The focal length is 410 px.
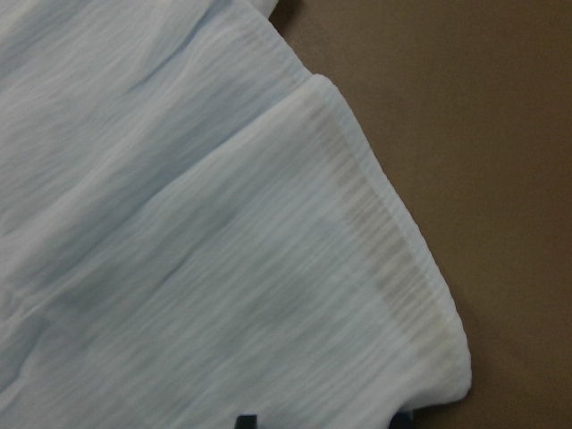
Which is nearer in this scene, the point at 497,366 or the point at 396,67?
the point at 497,366

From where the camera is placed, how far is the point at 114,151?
7.56 inches

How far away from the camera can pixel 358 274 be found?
16.1 centimetres

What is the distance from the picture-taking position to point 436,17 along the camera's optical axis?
184mm

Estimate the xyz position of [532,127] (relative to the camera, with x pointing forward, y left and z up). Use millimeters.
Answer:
(165, -98, 34)

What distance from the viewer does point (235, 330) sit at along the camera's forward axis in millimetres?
164

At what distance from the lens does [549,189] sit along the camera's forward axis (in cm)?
15.8

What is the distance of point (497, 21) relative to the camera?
0.18 meters

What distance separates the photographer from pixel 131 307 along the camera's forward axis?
0.17 meters

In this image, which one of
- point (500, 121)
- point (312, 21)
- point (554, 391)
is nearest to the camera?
point (554, 391)

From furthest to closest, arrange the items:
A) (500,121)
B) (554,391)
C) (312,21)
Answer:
1. (312,21)
2. (500,121)
3. (554,391)

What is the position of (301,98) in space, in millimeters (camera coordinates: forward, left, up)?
(183, -6, 51)

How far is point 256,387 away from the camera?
0.16m

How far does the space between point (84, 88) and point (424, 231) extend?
0.17 metres

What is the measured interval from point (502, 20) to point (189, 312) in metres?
0.18

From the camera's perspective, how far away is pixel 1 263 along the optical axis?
18.7 cm

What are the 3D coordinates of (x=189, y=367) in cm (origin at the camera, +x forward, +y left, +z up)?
(16.3, 3.9, -6.1)

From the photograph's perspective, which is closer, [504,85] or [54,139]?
[504,85]

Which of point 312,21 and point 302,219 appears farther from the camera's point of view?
point 312,21

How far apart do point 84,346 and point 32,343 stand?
0.078 feet

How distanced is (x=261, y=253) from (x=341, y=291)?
0.04 m

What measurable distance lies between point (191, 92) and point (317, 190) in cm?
7.7

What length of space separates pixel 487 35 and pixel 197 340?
17.8 cm
